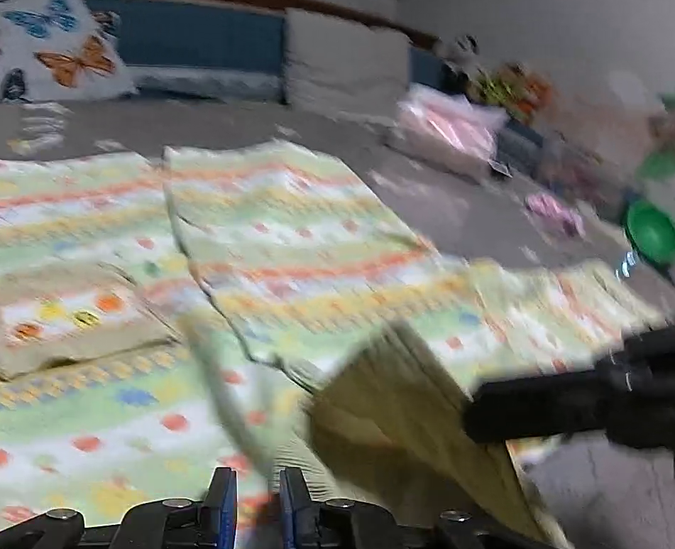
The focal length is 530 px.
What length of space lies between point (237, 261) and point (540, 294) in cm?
22.7

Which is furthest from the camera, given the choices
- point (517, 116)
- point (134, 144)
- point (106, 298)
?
point (517, 116)

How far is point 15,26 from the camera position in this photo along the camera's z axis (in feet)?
3.876

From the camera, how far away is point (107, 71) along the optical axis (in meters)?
1.370

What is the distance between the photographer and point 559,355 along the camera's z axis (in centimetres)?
31.5

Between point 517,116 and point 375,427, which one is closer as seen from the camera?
point 375,427

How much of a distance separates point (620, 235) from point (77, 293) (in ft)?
5.795

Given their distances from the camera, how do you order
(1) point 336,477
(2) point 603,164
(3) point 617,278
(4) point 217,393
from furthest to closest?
(2) point 603,164 → (3) point 617,278 → (4) point 217,393 → (1) point 336,477

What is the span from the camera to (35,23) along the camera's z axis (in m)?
1.222

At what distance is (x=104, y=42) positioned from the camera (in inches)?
55.20

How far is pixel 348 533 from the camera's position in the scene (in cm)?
9.4

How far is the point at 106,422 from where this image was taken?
0.557ft

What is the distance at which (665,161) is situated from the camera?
175.7 centimetres

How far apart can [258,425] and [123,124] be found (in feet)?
1.223

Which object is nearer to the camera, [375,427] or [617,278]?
[375,427]

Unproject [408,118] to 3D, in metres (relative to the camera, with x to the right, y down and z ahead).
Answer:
(0.086, -0.184, 0.595)

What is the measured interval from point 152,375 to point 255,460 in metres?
0.057

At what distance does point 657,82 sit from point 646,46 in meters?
0.164

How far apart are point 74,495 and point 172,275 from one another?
144 mm

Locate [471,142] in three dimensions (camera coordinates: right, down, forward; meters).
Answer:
(0.160, -0.158, 0.595)

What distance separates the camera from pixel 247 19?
181.4cm

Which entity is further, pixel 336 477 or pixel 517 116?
pixel 517 116

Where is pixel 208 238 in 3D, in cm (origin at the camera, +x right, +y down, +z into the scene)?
(-7.6, -2.2, 30.6)
